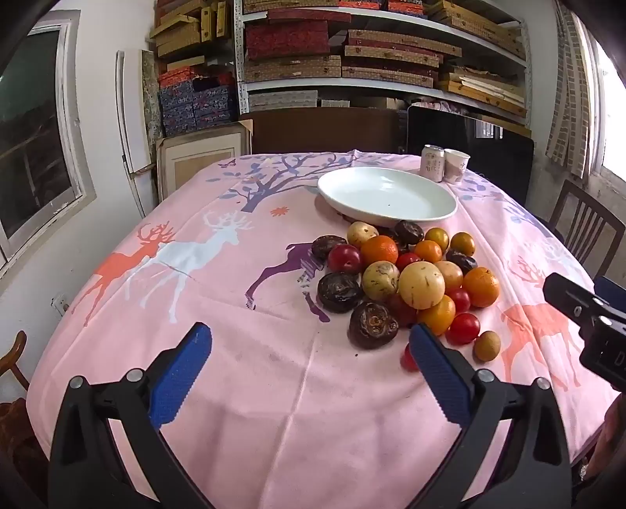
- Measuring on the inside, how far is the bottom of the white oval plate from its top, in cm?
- 3cm
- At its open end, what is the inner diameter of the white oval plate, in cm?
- 25cm
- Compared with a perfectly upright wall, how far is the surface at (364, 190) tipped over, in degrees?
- 87°
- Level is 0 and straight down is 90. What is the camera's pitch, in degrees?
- 36°
